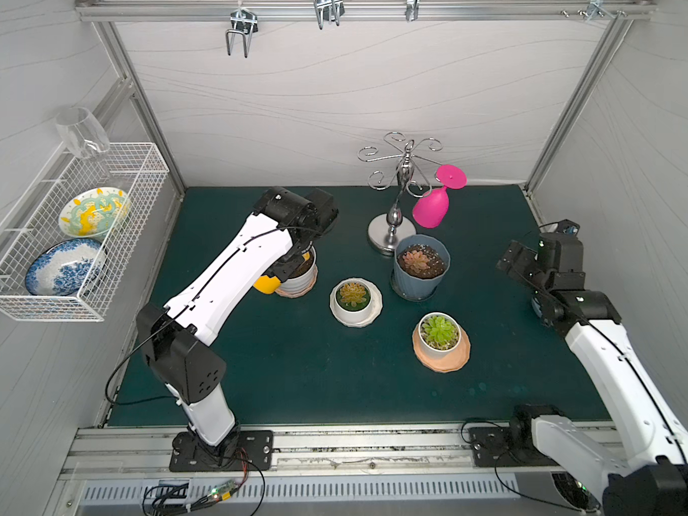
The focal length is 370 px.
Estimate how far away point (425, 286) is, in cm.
91.8
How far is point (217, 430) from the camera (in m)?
0.618
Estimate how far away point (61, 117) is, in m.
0.654
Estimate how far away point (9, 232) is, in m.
0.614
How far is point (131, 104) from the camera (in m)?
0.993
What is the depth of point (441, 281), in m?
0.923
